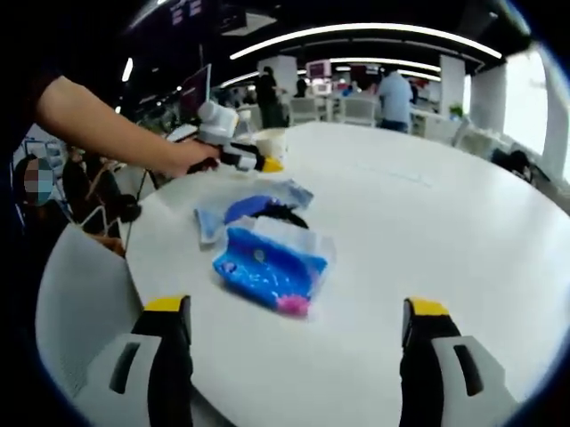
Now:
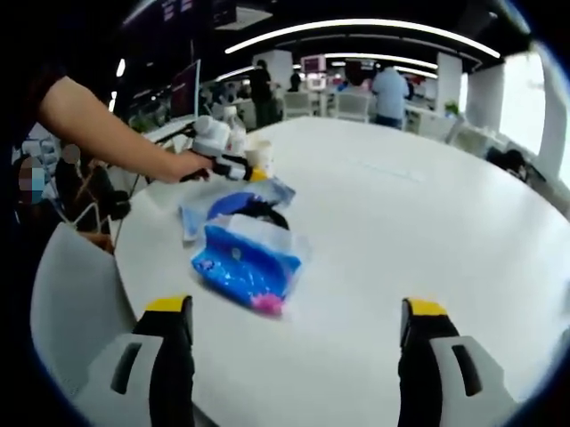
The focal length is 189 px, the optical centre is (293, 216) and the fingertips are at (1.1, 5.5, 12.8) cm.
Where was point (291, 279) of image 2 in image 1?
[317, 280]
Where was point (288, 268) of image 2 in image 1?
[313, 268]
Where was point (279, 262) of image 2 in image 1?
[303, 263]
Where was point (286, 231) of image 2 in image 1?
[310, 233]
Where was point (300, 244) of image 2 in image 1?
[325, 245]
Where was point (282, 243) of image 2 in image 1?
[307, 244]
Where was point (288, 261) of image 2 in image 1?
[313, 262]
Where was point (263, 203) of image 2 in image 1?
[282, 206]
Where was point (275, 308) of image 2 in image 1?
[301, 309]
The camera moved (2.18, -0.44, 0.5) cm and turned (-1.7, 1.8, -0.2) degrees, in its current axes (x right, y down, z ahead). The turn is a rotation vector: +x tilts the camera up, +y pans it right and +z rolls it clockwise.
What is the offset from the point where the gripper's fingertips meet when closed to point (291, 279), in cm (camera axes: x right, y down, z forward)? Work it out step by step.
Match in image 1: (317, 280)
Lens distortion: small
Corrected for the turn = (317, 280) rotated by (1.7, -1.8, 0.2) degrees = (311, 274)
Disparity in x = 311 - 291 = 20 px
Pixels from centre = 311 - 293 = 18 px
Depth = (focal length * move right - pixels from centre * move ahead) / disparity = (189 * 2.18 - 18 * 0.5) / 20 = (412.02 - 9) / 20 = 403.02 / 20 = 20.2 cm
Right of the camera ~ -0.2 cm
Down from the camera ~ 7.0 cm
Offset = (right, down, depth) - fingertips = (-0.2, 7.0, 20.2) - (1.1, 5.5, 12.8) = (-1.3, 1.5, 7.4) cm
Would the fingertips close on that exact spot? no
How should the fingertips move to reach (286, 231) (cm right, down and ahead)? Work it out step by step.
Match in image 1: (310, 233)
Lens distortion: small
Corrected for the turn = (310, 233) rotated by (1.7, -1.8, 0.2) degrees = (304, 227)
Disparity in x = 304 - 286 = 18 px
Pixels from centre = 304 - 293 = 11 px
Depth = (focal length * move right - pixels from centre * move ahead) / disparity = (189 * 2.18 - 11 * 0.5) / 18 = (412.02 - 5.5) / 18 = 406.52 / 18 = 22.6 cm
Right of the camera = (x - centre x) * depth / focal length = (286 - 293) * 22.6 / 189 = -0.8 cm
Down from the camera = (y - centre y) * depth / focal length = (231 - 216) * 22.6 / 189 = 1.8 cm
Offset = (right, down, depth) - fingertips = (-0.8, 1.8, 22.6) - (1.1, 5.5, 12.8) = (-1.9, -3.7, 9.8) cm
Would the fingertips close on that exact spot? no
